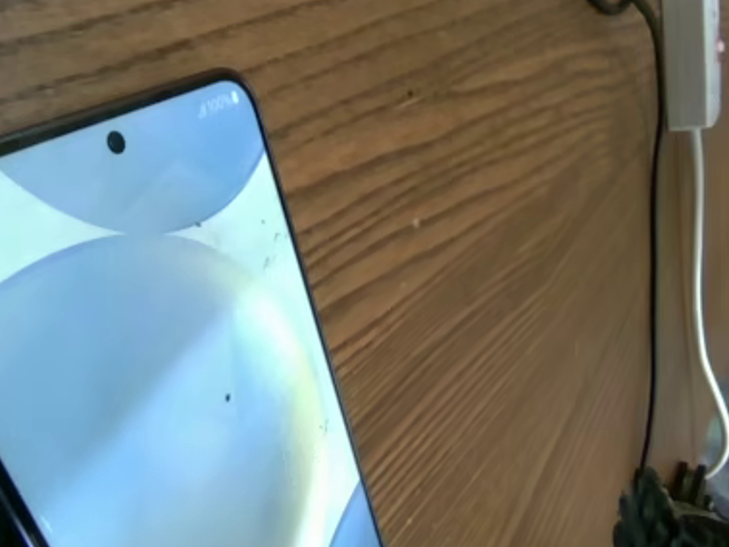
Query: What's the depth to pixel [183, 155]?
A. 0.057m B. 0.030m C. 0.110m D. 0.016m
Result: C
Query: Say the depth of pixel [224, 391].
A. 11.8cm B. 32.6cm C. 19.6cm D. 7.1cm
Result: A
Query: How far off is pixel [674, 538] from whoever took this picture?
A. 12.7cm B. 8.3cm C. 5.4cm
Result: B
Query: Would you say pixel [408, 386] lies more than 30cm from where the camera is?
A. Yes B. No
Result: B
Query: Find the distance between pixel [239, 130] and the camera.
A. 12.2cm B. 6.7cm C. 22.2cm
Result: A
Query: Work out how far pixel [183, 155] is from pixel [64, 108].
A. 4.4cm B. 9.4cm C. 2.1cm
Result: C
